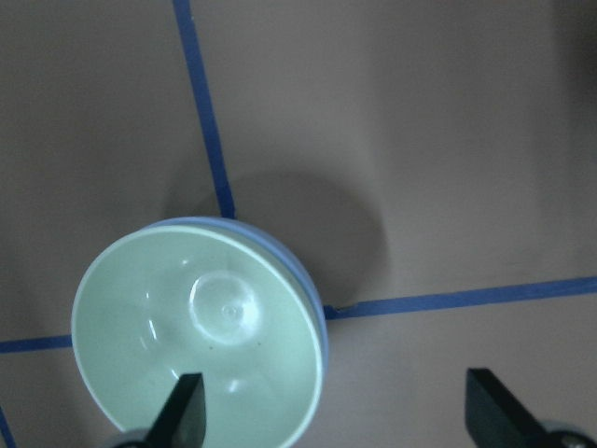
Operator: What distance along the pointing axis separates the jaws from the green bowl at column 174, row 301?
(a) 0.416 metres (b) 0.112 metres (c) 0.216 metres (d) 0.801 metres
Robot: b
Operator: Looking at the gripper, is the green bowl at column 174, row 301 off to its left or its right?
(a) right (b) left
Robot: b
